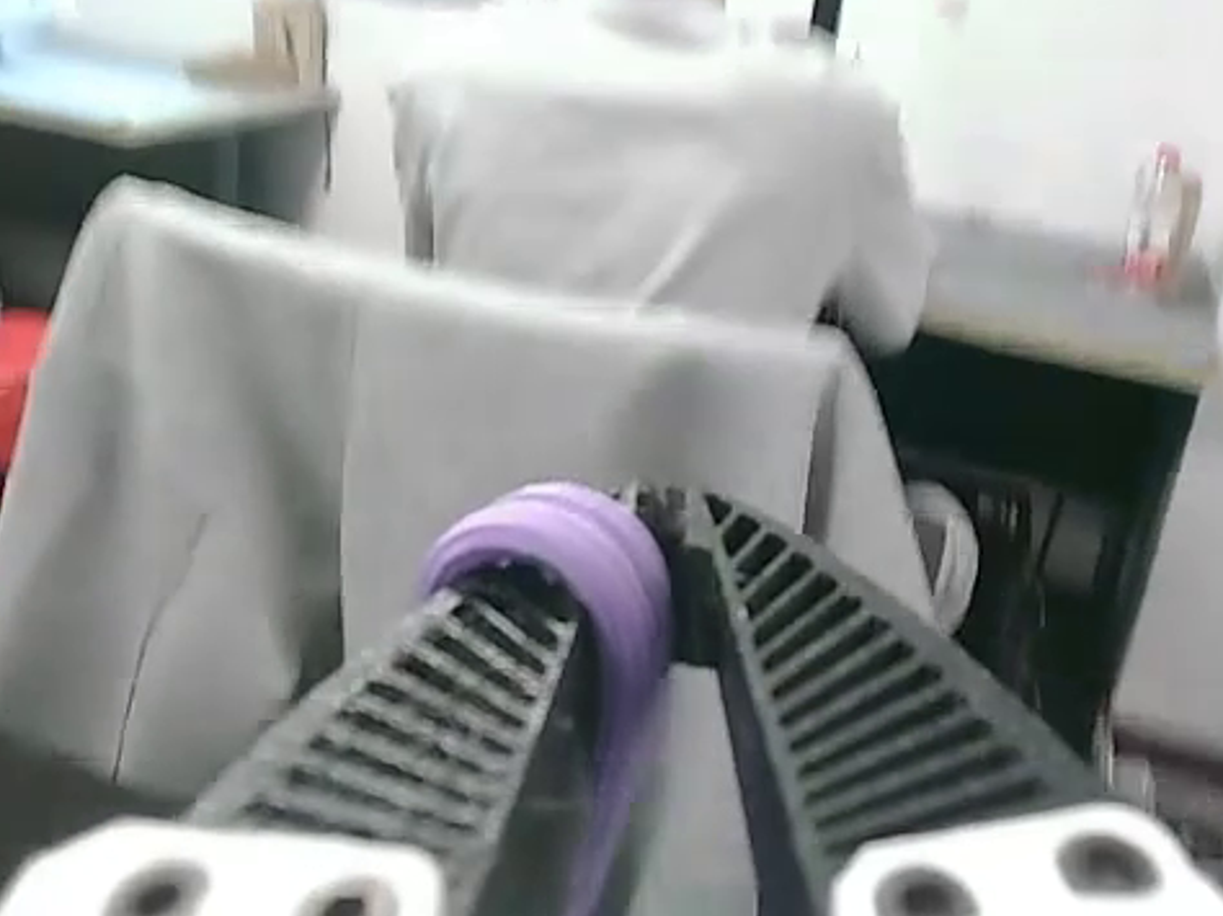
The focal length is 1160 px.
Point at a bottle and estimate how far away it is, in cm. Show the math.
Location: (1170, 192)
Edge pixels: (1150, 287), (1177, 148)
Span in the image = sqrt((1177 - 1150)^2 + (287 - 148)^2) = 142 px
Actual span ≈ 20.4 cm
Distance = focal length * actual span / span in the image = 1160 * 20.4 / 142 = 166.6 cm
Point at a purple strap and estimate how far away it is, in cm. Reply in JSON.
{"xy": [561, 540], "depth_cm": 11.8}
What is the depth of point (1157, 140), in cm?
179.8
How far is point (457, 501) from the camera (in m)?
0.66
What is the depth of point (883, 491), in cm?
63.3
